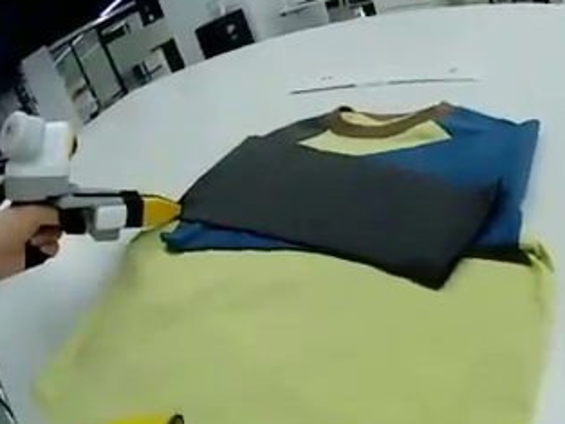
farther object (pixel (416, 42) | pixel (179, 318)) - pixel (416, 42)
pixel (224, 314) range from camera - 9.6 inches
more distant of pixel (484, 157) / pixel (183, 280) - pixel (183, 280)
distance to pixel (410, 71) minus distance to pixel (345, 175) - 7.0 inches
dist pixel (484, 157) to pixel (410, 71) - 11.2 inches
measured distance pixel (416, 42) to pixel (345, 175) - 17.9 inches
